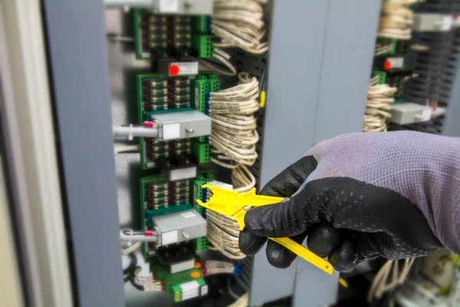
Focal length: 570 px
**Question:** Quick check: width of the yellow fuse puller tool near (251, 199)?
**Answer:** 0.055 metres

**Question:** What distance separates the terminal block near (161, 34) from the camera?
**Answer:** 0.942 metres, roughly.

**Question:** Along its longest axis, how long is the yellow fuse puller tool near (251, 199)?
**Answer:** I'd guess 0.200 metres.

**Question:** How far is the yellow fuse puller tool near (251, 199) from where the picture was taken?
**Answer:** The yellow fuse puller tool near (251, 199) sits about 0.742 metres away.

